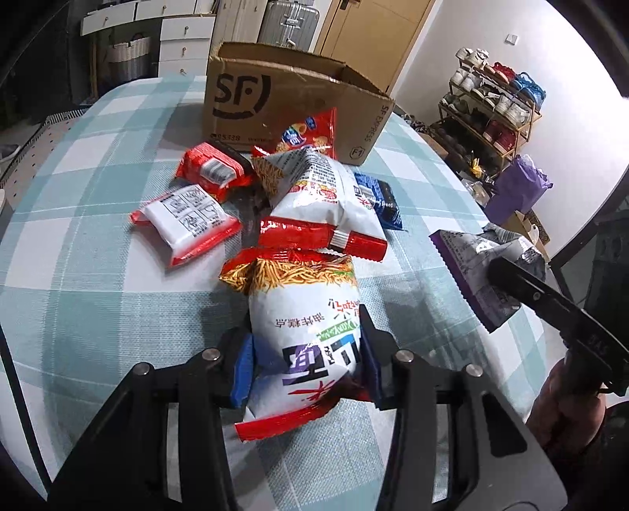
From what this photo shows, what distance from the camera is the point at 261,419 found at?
0.248ft

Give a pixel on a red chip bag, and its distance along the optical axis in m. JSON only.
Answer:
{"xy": [311, 134], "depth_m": 0.236}

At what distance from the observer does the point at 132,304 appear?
0.475 ft

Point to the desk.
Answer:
[79,275]

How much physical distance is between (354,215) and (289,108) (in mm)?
193

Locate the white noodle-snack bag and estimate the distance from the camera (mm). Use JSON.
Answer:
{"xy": [305, 326], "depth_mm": 88}

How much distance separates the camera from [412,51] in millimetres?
2301

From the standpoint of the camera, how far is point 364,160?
34.6 centimetres

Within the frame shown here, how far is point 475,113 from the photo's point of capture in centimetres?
151.9

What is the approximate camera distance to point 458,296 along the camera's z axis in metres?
0.254

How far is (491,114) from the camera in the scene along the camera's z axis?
1403 millimetres

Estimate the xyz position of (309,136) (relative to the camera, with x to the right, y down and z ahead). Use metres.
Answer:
(0.001, -0.117, 0.236)

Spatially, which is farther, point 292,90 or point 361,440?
point 292,90

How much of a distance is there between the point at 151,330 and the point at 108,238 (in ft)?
0.334

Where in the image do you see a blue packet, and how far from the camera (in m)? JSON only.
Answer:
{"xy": [377, 201], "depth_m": 0.245}

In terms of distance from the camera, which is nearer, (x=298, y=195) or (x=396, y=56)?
(x=298, y=195)

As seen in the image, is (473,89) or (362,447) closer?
(362,447)

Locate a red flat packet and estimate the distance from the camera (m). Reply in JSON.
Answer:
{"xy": [185, 222], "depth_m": 0.171}

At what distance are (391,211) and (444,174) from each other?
34.4 cm

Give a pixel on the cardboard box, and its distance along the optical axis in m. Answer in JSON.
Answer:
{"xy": [291, 106], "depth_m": 0.251}

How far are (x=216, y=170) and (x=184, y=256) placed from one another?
0.309 ft

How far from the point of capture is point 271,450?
0.383 feet

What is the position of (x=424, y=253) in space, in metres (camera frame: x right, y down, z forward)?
(0.145, 0.007, 0.279)
